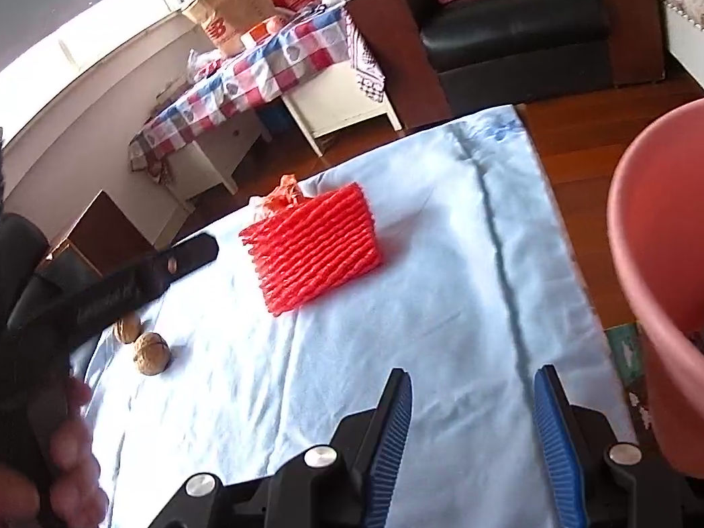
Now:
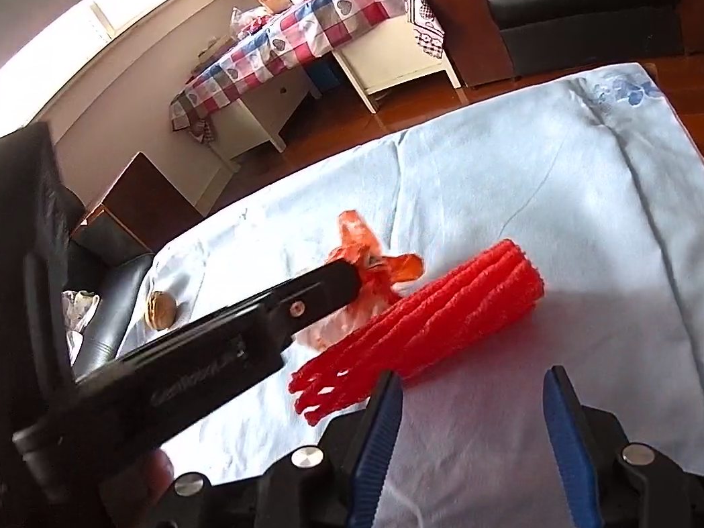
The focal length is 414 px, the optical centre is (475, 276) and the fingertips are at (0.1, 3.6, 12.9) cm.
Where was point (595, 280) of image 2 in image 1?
[448, 275]
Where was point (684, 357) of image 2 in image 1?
[505, 323]
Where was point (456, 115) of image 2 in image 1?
[366, 156]
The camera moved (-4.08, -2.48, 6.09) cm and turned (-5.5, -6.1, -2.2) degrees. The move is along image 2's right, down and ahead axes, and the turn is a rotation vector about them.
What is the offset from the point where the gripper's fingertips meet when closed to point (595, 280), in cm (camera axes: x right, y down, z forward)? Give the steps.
In image 1: (448, 275)
Lens distortion: small
With the camera's turn undone = (448, 275) rotated by (5.5, 6.1, 2.2) degrees = (493, 235)
Disparity in x = 493 - 595 = -102 px
Pixels from centre = 493 - 475 = 18 px
Depth = (focal length · move right - pixels from centre · move ahead) / disparity = (414 · (-4.08) - 18 · 6.09) / (-102) = (-1689.12 - 109.62) / (-102) = -1798.74 / (-102) = 17.6 cm
Right of the camera ≈ 5.3 cm
Down from the camera ≈ 0.2 cm
Offset = (right, down, depth) - fingertips = (5.3, 0.2, 17.6) - (0.1, 3.6, 12.9) = (5.2, -3.4, 4.7) cm
Between the fingers? no
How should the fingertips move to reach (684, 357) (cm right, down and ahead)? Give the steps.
In image 1: (505, 323)
Lens distortion: too large to triangulate
Estimated depth ≈ 13.5 cm
Right of the camera ≈ 7.6 cm
Down from the camera ≈ 3.0 cm
Offset = (right, down, depth) - fingertips = (7.6, 3.0, 13.5) - (0.1, 3.6, 12.9) = (7.5, -0.6, 0.6) cm
Between the fingers? no
